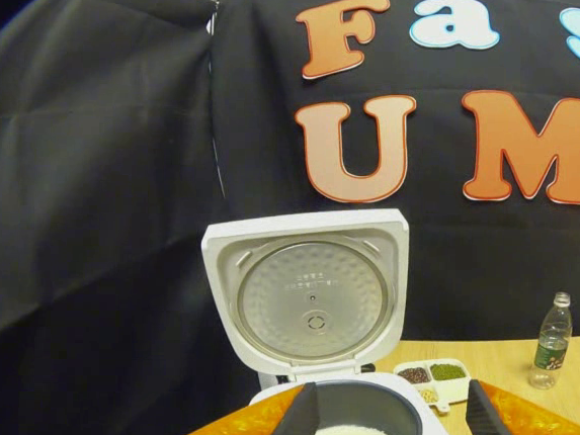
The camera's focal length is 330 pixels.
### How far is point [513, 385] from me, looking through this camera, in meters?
0.438 m

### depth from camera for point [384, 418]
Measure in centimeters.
35.9 cm

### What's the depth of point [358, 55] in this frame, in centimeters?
76.3 cm

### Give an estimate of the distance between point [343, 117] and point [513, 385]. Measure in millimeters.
831 mm

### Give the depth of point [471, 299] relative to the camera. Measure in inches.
28.5 in

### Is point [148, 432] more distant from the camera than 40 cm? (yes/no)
Yes

